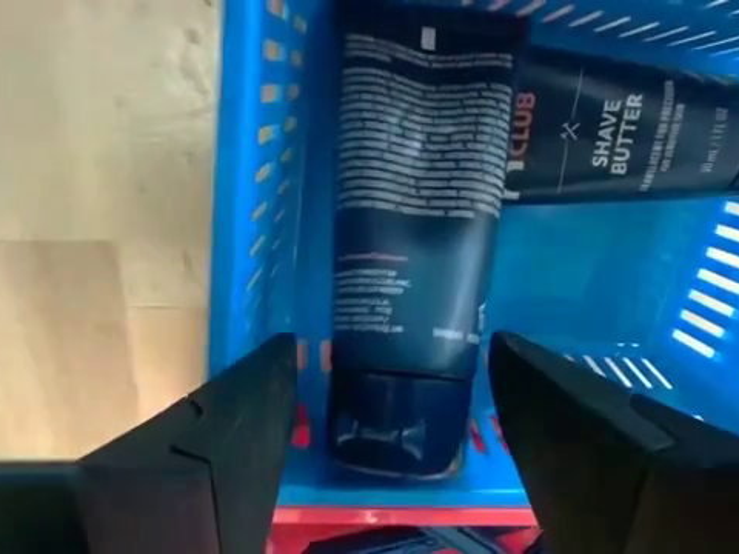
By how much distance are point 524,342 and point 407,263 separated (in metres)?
0.028

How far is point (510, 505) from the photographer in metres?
0.109

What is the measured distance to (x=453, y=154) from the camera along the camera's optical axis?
0.094 m

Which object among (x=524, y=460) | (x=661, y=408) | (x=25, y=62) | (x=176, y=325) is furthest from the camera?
(x=176, y=325)

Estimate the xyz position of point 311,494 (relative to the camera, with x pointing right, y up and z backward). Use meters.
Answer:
(-0.012, -0.044, -0.101)

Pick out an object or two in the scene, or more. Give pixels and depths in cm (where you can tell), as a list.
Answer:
- black tube [414, 231]: 9.5 cm
- blue basket [251, 231]

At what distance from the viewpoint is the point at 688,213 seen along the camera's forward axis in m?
0.157

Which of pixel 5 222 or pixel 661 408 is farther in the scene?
pixel 5 222

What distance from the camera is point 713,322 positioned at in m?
0.154

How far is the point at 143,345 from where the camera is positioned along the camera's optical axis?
0.147 m

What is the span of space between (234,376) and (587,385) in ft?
0.184

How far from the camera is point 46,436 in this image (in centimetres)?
15.2

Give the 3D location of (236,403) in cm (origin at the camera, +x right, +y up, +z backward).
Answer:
(-1.9, -1.8, -7.1)

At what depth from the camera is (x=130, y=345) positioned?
0.480 feet

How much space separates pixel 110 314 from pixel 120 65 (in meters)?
0.068

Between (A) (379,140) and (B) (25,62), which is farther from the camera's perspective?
(B) (25,62)

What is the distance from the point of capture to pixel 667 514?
58 millimetres
